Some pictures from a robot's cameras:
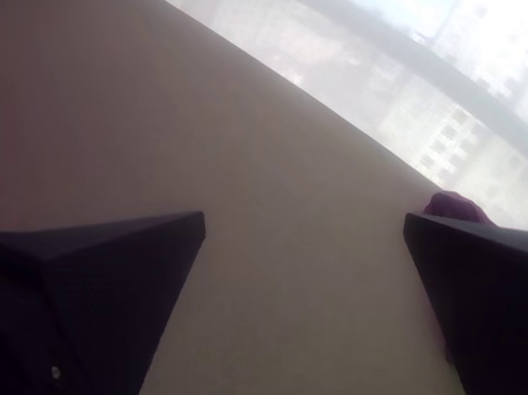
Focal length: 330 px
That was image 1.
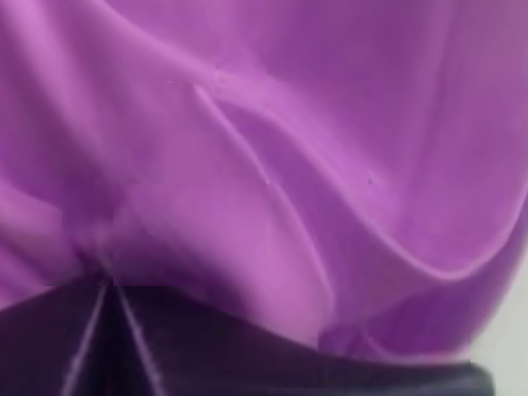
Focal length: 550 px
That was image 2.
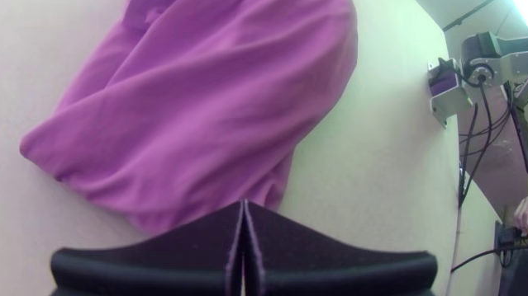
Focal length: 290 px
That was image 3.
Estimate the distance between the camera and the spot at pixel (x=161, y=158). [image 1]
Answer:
27.5 cm
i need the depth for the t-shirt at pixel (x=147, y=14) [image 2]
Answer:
10.5 cm
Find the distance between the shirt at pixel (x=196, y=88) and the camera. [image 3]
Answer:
16.1 cm
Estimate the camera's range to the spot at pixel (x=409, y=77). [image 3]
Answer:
37.5 cm
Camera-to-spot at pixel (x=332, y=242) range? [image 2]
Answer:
9.9 cm
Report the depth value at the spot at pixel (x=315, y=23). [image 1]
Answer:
62.5 cm
